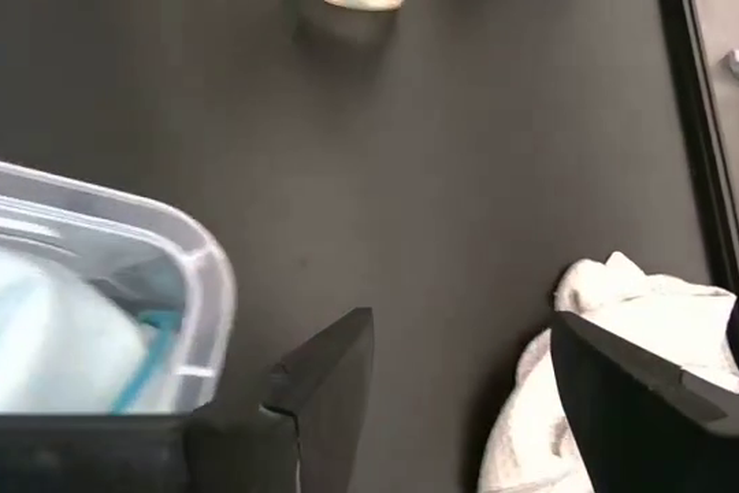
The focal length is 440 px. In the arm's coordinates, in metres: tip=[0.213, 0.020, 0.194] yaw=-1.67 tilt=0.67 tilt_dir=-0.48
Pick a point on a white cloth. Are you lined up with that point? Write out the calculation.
White cloth: at (667, 314)
Spot straight below the gripper: (355, 349)
Offset right in the picture ≈ 0.231 m
Offset up in the picture ≈ 0.028 m
Picture right, in the arm's axes = (cos(yaw), sin(yaw)) = (cos(-1.67), sin(-1.67)) = (-0.099, -0.995)
Picture up, in the arm's axes = (-sin(yaw), cos(yaw)) = (0.995, -0.099)
Move = offset right × picture right + offset up × picture up = 0.231 × (-0.099, -0.995) + 0.028 × (0.995, -0.099) = (0.005, -0.233) m
Target = tip + move = (0.213, 0.020) + (0.005, -0.233) = (0.218, -0.213) m
Length of the move = √(0.005² + (-0.233)²) = 0.233 m
Lined up (within 0.02 m)? 0.233 ≥ 0.02, so no
